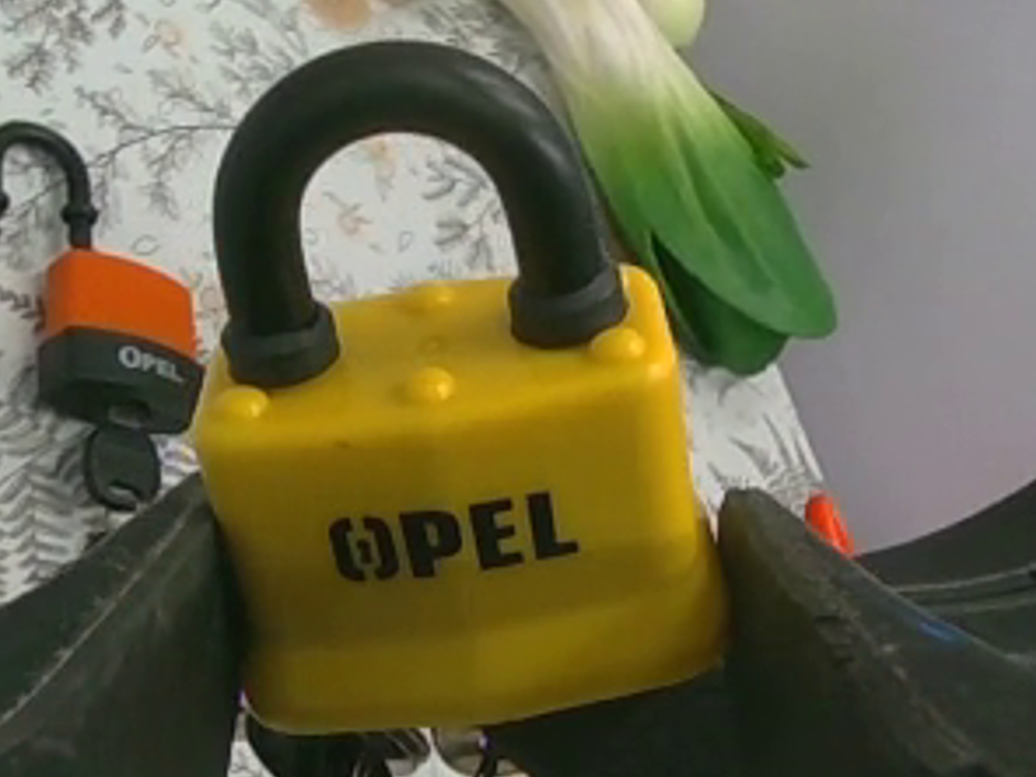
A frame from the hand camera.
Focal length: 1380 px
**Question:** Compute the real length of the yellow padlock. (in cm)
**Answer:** 6.2 cm

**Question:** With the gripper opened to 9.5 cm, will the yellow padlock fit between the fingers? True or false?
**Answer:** true

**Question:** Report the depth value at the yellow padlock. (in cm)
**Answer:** 11.9 cm

